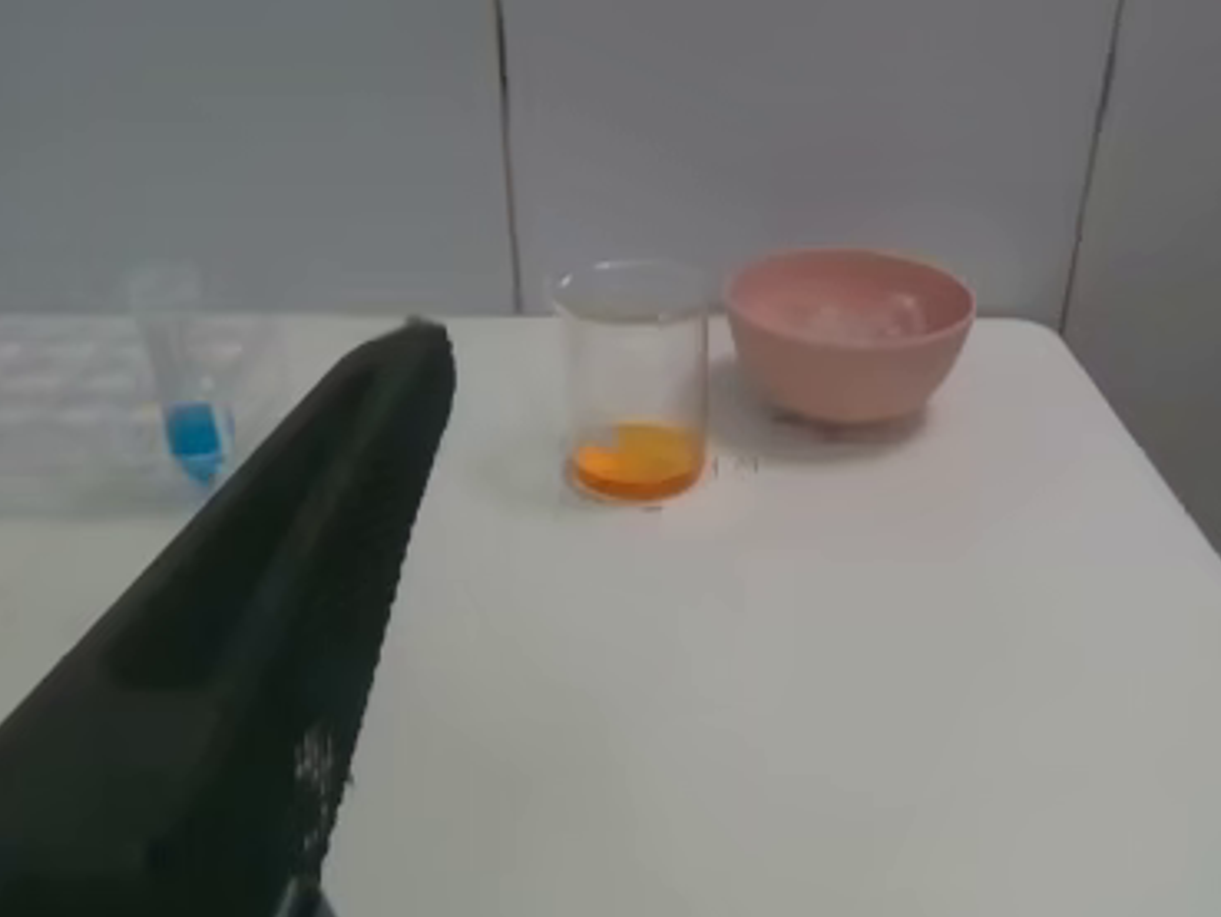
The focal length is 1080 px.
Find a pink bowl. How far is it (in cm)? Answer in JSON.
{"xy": [835, 375], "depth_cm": 58.4}
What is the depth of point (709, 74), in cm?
69.7
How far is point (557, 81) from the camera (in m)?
0.693
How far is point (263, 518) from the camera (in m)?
0.090
